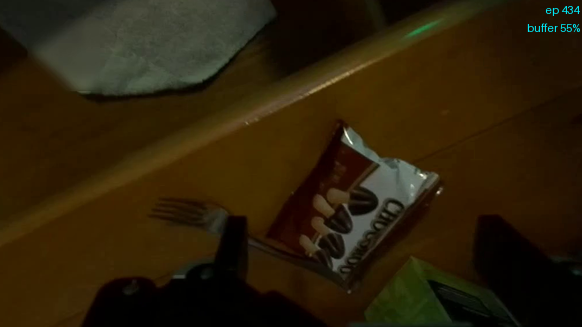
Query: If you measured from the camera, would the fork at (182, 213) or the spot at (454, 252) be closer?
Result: The fork at (182, 213)
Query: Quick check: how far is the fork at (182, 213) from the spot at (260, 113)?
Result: Approximately 0.091 m
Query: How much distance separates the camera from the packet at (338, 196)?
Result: Approximately 0.282 m
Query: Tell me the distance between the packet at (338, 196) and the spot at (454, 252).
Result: Approximately 0.133 m
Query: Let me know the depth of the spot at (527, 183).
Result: Approximately 0.330 m
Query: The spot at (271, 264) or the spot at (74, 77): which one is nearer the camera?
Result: The spot at (271, 264)
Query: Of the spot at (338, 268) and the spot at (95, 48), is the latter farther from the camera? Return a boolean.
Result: True
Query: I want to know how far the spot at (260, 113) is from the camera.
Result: Approximately 0.275 m
